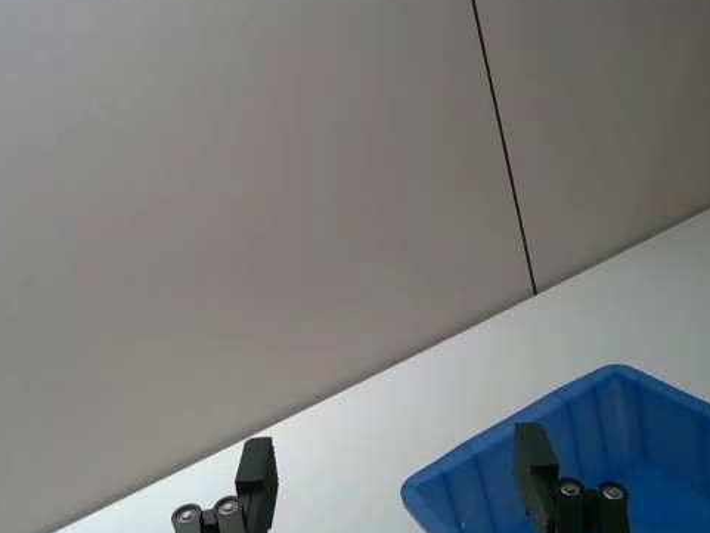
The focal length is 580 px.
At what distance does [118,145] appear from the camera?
49.0 centimetres

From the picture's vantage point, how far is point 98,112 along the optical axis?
47.9 centimetres

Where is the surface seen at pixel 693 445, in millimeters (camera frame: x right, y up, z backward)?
(203, -107, -345)

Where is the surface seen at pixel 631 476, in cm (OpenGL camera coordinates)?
(18.4, -14.0, -38.6)

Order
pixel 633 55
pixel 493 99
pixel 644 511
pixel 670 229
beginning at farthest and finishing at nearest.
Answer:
pixel 670 229
pixel 633 55
pixel 493 99
pixel 644 511

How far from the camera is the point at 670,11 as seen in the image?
65.6 centimetres

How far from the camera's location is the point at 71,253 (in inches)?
19.27

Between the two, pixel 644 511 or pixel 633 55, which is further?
pixel 633 55

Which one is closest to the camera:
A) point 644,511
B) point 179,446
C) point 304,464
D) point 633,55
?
point 644,511

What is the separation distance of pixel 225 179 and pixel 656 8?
52.5 cm

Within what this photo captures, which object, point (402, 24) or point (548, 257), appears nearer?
point (402, 24)

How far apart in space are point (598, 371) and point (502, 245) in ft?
0.915

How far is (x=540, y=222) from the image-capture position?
66.6 cm

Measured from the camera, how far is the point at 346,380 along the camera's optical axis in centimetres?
61.2

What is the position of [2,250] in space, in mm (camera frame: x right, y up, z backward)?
(-286, 13, -471)

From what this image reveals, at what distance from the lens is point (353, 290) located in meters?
0.596

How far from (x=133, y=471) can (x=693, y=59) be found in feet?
2.514

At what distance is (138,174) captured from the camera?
1.639 feet

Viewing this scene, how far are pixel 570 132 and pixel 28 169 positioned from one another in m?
0.544

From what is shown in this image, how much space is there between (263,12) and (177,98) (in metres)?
0.107

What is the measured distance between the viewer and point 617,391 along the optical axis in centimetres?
38.7

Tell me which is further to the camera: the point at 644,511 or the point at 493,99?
the point at 493,99

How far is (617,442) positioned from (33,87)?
0.513 meters
